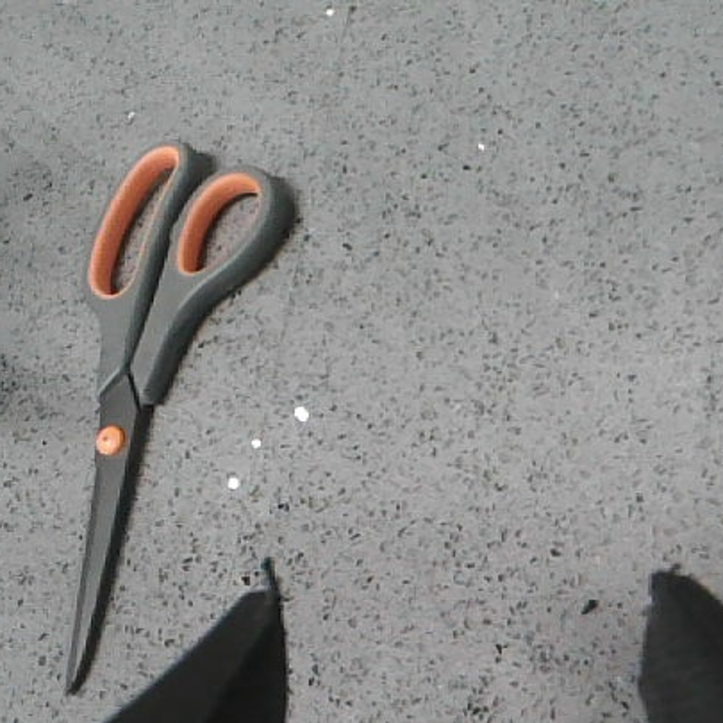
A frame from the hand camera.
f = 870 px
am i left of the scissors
nope
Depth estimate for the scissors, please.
31.1 cm
